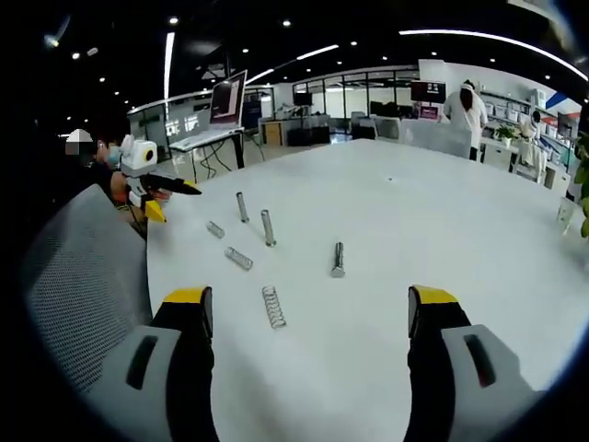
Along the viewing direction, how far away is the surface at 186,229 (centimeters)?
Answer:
Its depth is about 37.8 cm.
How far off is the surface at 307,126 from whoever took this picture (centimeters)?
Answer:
424.6 cm from the camera.
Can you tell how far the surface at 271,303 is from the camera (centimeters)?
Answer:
It's about 20.4 cm away.
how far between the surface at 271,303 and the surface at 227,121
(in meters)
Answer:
I get 0.795 m.
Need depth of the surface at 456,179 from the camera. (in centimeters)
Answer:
It's about 55.8 cm away.
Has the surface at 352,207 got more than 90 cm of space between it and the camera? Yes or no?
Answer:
no
